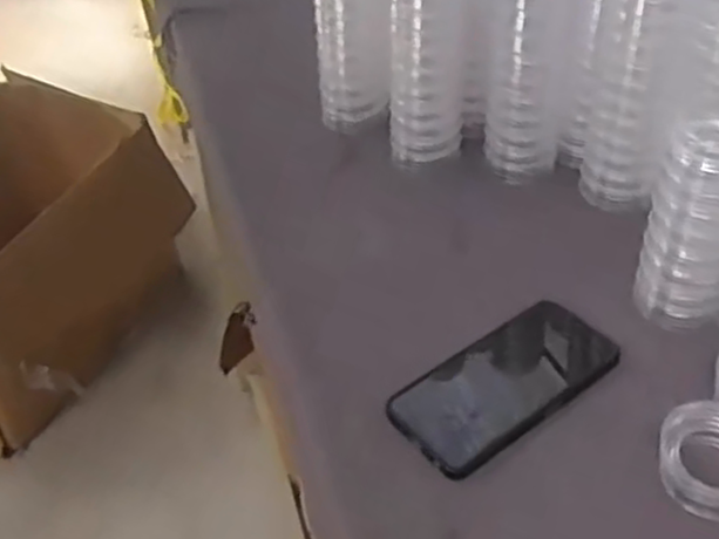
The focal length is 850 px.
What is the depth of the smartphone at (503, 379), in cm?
59.1
